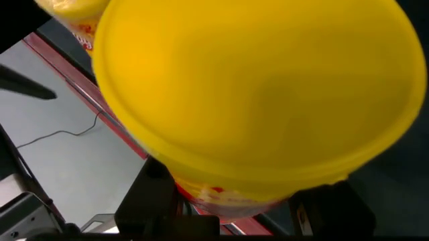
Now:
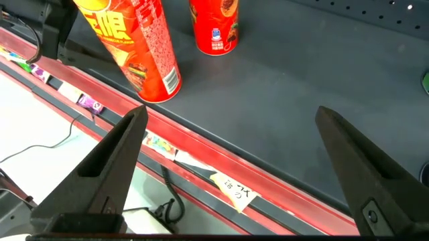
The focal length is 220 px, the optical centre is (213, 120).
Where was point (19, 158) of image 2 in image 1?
[47, 141]
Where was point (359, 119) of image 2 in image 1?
[379, 189]
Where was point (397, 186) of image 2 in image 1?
on the gripper
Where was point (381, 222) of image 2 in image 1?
on the gripper
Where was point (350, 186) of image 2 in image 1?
on the gripper
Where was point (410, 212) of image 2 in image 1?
on the gripper
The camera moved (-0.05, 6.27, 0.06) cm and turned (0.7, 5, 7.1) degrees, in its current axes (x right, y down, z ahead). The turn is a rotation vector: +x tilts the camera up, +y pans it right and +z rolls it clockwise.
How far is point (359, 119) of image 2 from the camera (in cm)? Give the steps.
Same point in image 1: (379, 189)
Lens distortion: small
Without the rotation = (379, 189) rotated by (-0.7, -5, -7.1) degrees = (358, 169)
Disparity in y = 169 − 119 = 50 px
Pixels from centre = 169 − 120 = 49 px
Depth = (focal length × move down − pixels from centre × move ahead) / disparity = (220 × 6.27 − 49 × 0.06) / 50 = (1379.4 − 2.94) / 50 = 1376.46 / 50 = 27.5 cm
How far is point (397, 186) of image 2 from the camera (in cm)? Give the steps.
Same point in image 1: it moves with the camera, so can't triangulate
Depth ≈ 7.2 cm
